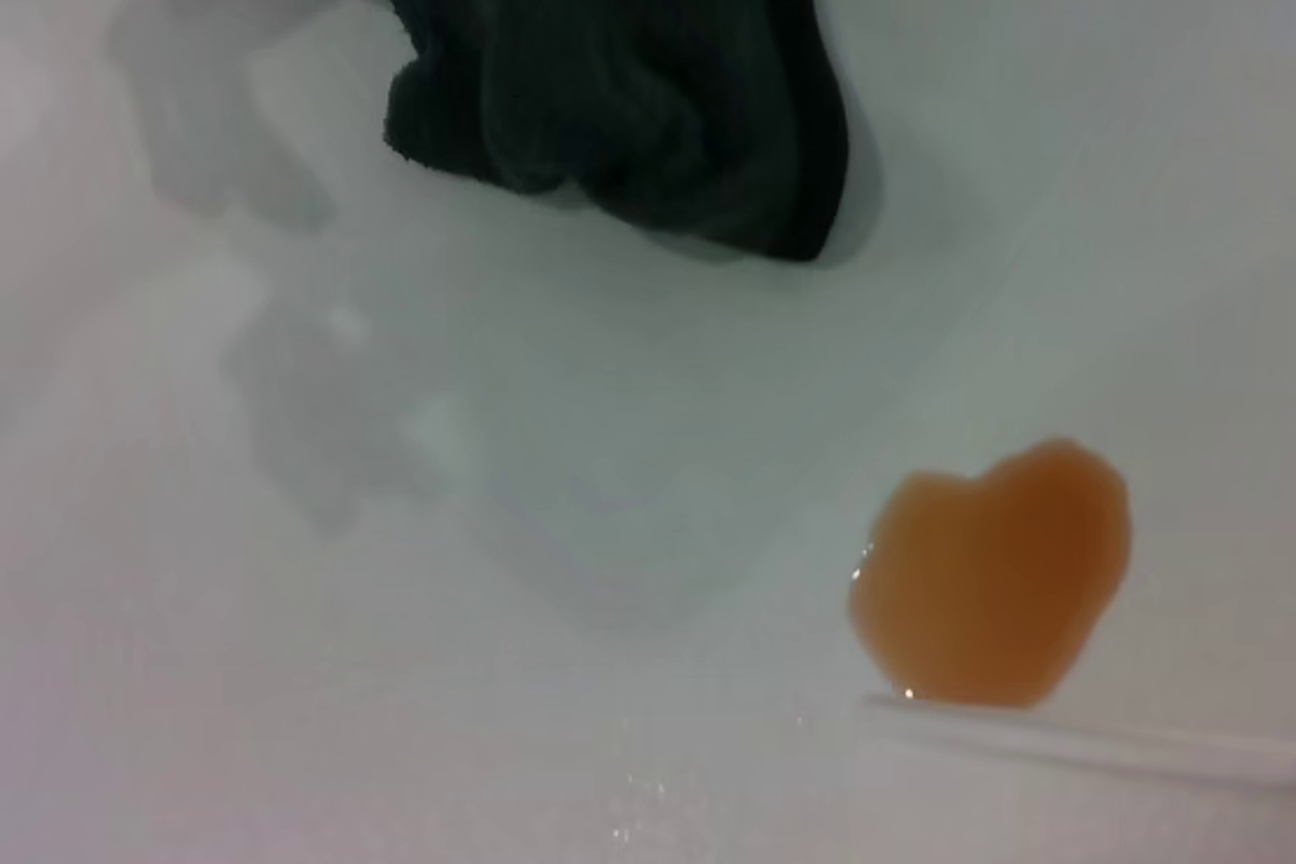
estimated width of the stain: 1.5 inches
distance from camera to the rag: 10.1 inches
